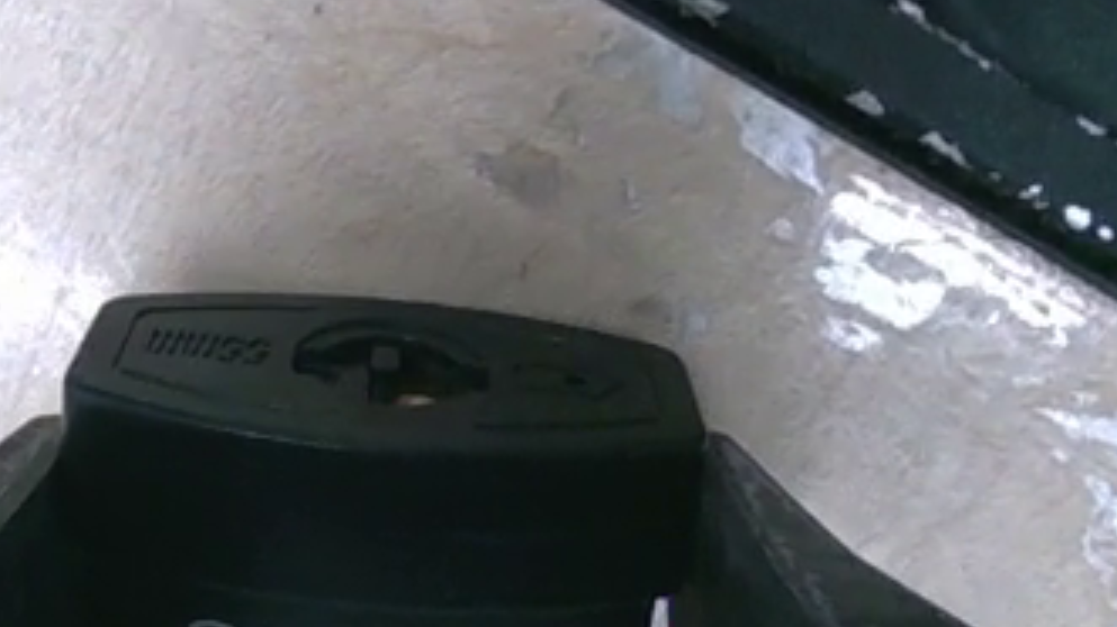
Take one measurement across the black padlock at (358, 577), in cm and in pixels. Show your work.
Actual size ≈ 5.0 cm
Edge pixels: (83, 547), (650, 610)
Size in the image = √((650 - 83)² + (610 - 547)²) = 570 px
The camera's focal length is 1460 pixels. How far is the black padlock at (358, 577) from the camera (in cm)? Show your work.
Distance = focal length · actual size / size in the image = 1460 · 5.0 / 570 = 12.8 cm
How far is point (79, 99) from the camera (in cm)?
14.4
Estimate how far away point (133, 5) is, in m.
0.141
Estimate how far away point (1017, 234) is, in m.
0.142
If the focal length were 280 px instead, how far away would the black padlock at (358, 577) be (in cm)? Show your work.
Distance = focal length · actual size / size in the image = 280 · 5.0 / 570 = 2.5 cm
